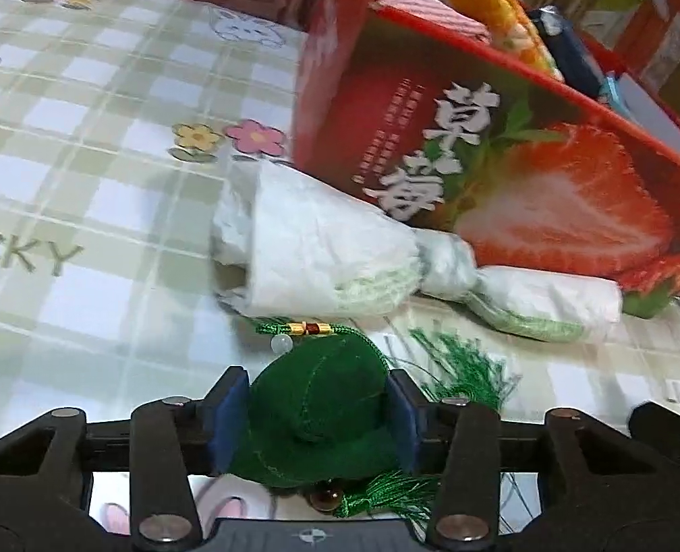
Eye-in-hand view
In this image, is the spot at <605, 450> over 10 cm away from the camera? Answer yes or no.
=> No
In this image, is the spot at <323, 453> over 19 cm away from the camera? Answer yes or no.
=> No
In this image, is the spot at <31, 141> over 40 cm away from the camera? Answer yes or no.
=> No
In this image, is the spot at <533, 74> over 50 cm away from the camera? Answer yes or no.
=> No
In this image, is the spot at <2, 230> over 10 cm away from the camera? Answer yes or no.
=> Yes
